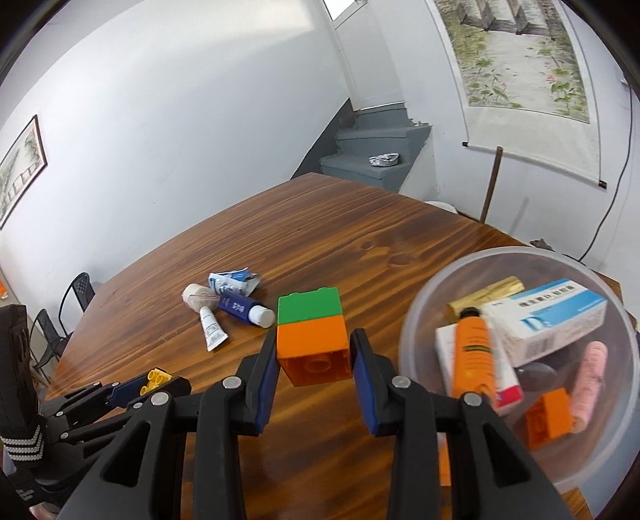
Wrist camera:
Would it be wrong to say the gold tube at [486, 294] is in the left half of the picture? yes
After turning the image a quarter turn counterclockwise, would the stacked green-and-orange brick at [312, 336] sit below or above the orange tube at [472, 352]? below
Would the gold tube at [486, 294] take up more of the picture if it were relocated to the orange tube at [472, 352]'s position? yes
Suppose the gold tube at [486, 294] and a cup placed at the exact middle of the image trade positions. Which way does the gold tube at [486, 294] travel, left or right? left
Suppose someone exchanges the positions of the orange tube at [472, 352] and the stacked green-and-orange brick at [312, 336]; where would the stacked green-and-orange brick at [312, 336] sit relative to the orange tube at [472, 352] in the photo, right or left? right
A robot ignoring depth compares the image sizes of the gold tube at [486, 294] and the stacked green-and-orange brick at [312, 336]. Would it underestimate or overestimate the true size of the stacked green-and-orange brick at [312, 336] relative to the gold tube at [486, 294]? overestimate
